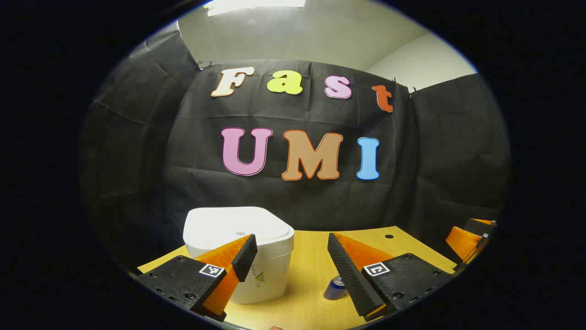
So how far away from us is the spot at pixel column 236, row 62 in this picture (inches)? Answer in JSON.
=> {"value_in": 30.3}
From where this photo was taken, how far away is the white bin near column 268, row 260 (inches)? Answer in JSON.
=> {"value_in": 7.8}
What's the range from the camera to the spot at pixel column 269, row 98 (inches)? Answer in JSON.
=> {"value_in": 30.2}
